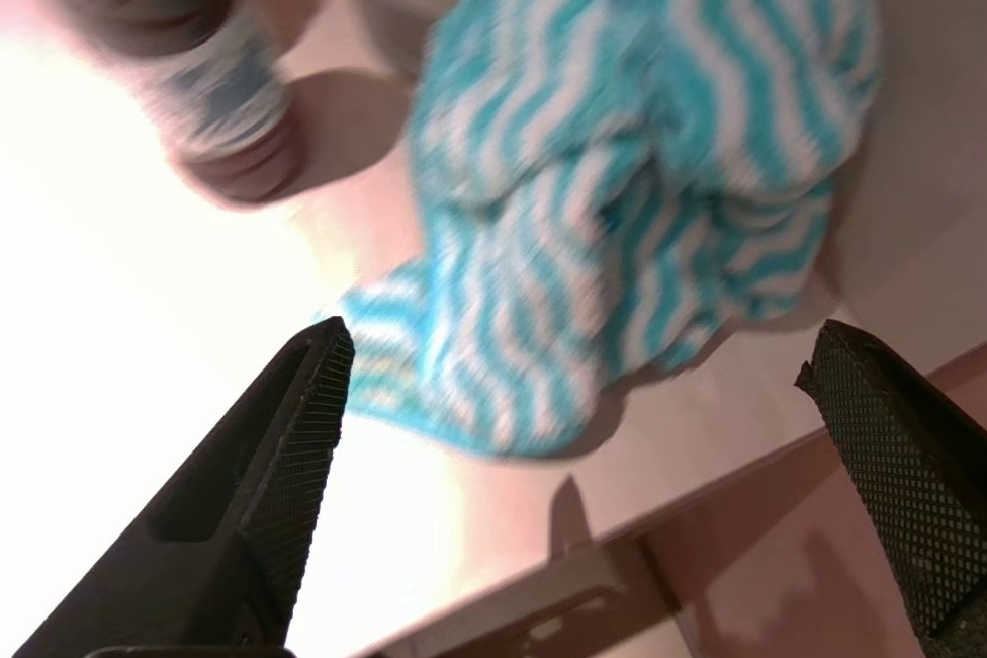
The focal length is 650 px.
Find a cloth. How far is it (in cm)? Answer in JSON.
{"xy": [636, 128], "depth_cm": 19.4}
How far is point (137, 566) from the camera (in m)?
0.072
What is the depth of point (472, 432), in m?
0.265
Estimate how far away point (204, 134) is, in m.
0.279
